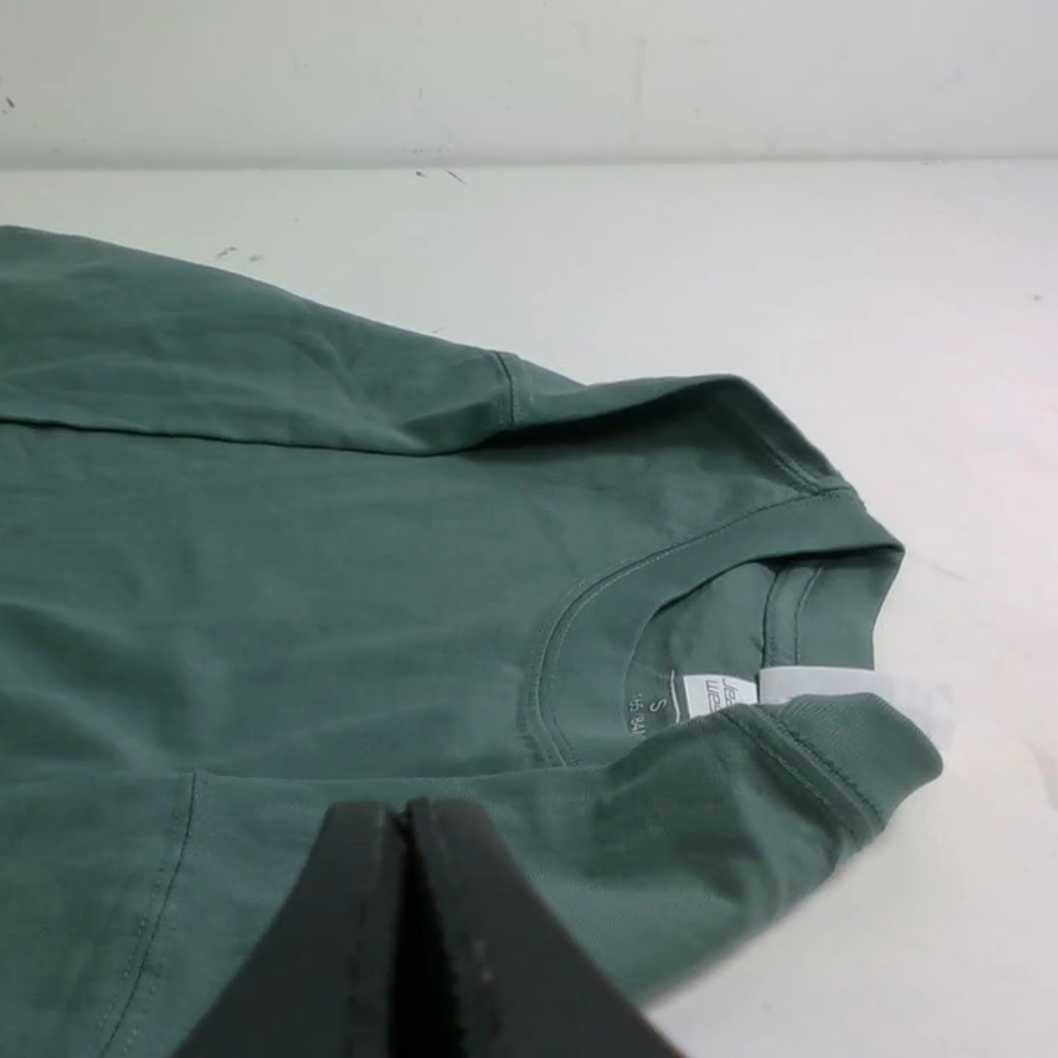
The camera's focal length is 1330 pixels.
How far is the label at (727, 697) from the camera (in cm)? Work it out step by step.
Physical size ≈ 2.1 cm
Endpoints: (675, 697), (756, 697)
Size in the image = 756 − 675 = 81 px
Depth = focal length × physical size ÷ size in the image = 1330 × 2.1 ÷ 81 = 34.5 cm
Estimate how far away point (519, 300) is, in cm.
58.6
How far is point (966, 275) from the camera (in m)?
0.604
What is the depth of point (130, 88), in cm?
73.5
